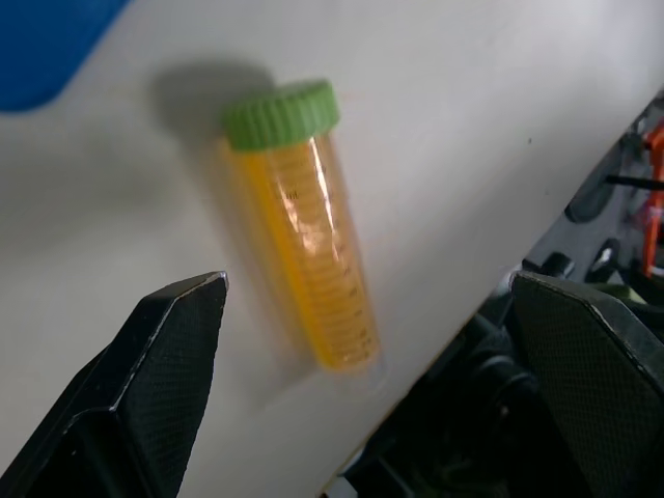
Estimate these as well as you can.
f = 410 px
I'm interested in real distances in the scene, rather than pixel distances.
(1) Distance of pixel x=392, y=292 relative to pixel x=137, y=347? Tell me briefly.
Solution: Close to 5.6 in.
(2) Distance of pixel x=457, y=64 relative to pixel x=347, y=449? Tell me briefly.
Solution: Close to 7.6 in.
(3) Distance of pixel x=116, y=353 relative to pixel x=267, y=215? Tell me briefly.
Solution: Close to 3.1 in.
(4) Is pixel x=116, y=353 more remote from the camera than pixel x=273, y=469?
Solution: No
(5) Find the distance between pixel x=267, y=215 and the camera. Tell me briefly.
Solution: Depth: 5.4 in.
